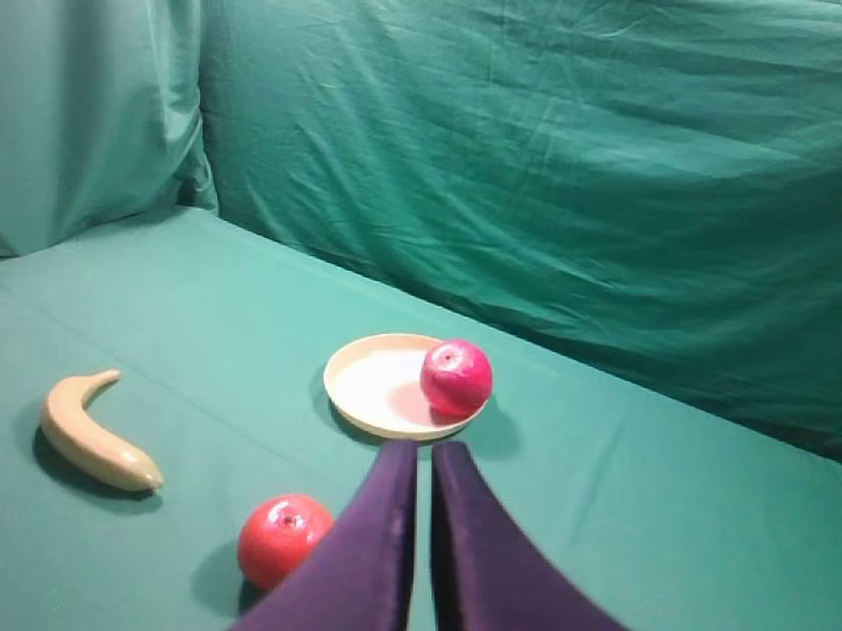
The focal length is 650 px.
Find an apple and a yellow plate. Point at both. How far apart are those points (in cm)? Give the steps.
Apple: pixel (457, 376), depth: about 66.1 cm
Yellow plate: pixel (366, 389), depth: about 72.9 cm
Gap across the image: about 10.1 cm
Depth gap = 72.9 - 66.1 = 6.8 cm
Straight-line distance = sqrt(gap across the image^2 + depth gap^2) = sqrt(10.1^2 + 6.8^2) = 12.2 cm
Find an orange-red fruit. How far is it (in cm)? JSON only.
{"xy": [283, 539], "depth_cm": 48.4}
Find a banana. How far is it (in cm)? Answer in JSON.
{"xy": [94, 435], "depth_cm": 58.7}
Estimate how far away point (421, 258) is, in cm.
94.9
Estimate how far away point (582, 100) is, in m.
0.736
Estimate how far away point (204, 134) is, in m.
1.111
